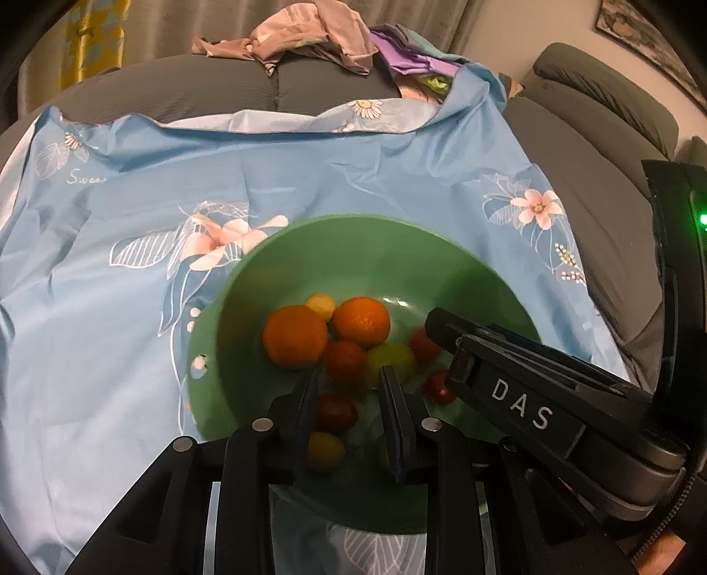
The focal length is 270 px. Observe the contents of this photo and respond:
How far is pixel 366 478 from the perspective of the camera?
0.15m

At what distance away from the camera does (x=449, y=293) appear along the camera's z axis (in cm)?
21.9

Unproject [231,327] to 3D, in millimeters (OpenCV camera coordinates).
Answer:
(-64, 13, 134)

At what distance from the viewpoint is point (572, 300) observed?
0.33 meters

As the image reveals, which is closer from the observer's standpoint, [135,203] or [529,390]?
[529,390]

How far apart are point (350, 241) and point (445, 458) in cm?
17.1

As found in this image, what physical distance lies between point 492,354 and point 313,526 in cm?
14.6

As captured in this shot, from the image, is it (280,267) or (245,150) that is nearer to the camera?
(280,267)

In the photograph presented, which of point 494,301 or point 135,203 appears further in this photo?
point 135,203

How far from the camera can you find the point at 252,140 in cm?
40.4

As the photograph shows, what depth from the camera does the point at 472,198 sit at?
18.31 inches

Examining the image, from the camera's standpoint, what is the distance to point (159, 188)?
11.24 inches

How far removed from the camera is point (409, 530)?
0.231 ft

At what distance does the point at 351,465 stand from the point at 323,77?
59.8 cm

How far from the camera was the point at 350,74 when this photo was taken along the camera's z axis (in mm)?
410

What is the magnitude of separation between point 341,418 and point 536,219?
1.670ft

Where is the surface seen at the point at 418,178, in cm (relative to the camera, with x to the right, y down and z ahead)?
(12.5, -23.4, 46.5)
